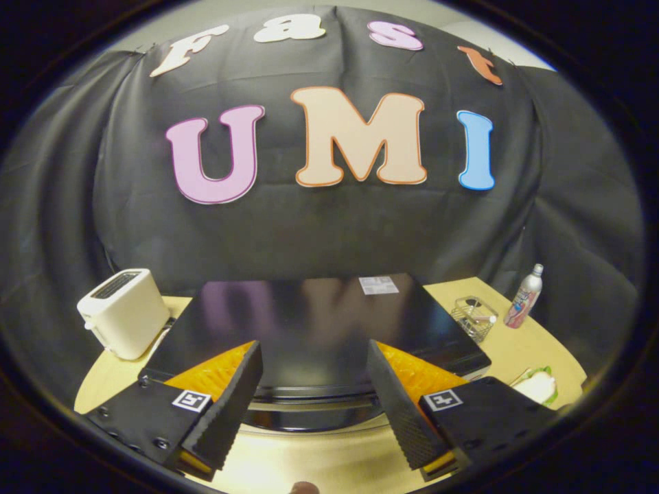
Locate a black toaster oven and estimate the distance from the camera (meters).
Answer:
(316, 329), 0.219 meters

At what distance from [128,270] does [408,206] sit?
31.04 inches

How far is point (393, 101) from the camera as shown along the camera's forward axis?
0.47 meters

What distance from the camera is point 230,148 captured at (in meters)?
0.48

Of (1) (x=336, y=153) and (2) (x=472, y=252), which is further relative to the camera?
(2) (x=472, y=252)

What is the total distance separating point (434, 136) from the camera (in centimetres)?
52.2

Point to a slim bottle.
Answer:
(525, 296)

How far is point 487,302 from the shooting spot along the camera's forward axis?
21.07 inches

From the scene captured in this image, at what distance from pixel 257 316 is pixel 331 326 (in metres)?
0.09

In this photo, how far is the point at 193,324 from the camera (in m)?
0.21

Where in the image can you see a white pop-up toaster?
[123, 312]

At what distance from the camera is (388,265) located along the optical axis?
65.5 centimetres

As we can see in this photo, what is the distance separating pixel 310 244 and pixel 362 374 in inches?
18.46

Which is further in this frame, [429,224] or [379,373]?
[429,224]

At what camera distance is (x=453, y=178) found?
1.892 ft

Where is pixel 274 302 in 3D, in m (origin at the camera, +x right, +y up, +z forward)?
(-0.070, -0.080, 0.271)

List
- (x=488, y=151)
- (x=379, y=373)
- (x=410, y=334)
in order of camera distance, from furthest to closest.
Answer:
(x=488, y=151)
(x=410, y=334)
(x=379, y=373)

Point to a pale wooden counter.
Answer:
[536, 343]

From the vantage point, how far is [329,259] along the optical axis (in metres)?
0.63

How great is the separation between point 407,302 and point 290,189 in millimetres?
416

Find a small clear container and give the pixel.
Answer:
(473, 317)

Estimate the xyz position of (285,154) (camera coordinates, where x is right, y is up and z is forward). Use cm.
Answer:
(-10.6, 26.1, 49.9)
